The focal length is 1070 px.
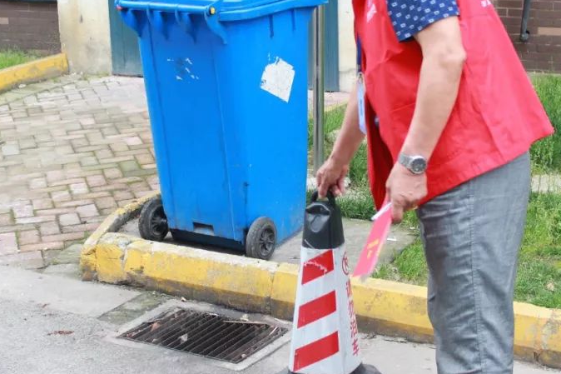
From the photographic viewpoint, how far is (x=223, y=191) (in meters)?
5.16

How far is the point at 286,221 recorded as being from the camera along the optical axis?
5477 millimetres

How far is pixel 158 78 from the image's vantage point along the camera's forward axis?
511cm

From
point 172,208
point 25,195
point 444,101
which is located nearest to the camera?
point 444,101

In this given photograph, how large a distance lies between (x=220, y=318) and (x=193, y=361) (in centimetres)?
46

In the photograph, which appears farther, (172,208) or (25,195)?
(25,195)

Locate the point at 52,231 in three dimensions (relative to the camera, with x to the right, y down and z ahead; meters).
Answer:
(-1.26, 0.24, 5.96)

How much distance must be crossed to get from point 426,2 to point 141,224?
2928mm

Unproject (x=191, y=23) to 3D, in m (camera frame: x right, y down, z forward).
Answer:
(-0.41, -0.74, 4.84)

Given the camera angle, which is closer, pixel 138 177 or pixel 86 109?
pixel 138 177

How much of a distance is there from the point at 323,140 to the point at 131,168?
1.47 metres

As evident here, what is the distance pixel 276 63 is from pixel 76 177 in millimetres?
2224

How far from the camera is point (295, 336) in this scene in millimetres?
3972

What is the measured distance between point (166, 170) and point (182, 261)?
0.50 metres

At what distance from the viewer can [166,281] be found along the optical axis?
514cm

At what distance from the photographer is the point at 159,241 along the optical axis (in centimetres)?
553

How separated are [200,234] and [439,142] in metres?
2.56

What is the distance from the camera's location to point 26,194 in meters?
6.55

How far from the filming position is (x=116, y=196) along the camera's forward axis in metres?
6.43

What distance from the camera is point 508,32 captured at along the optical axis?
913cm

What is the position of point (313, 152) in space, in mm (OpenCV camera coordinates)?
(193, -205, 6232)

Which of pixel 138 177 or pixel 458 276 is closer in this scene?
pixel 458 276

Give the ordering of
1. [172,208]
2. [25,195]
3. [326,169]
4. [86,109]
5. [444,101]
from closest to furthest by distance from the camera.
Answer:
1. [444,101]
2. [326,169]
3. [172,208]
4. [25,195]
5. [86,109]
